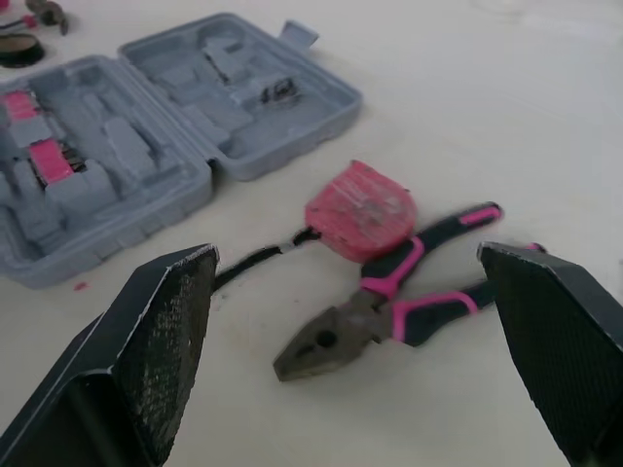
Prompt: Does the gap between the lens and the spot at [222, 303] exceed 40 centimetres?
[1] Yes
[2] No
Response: [2]

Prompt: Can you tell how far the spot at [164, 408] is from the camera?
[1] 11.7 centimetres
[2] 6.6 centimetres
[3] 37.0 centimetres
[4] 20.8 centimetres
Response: [2]

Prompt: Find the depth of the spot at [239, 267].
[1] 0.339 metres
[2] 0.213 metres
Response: [2]

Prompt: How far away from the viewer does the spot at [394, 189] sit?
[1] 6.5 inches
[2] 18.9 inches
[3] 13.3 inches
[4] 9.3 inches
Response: [4]

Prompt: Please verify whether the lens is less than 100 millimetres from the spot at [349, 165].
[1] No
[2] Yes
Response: [1]

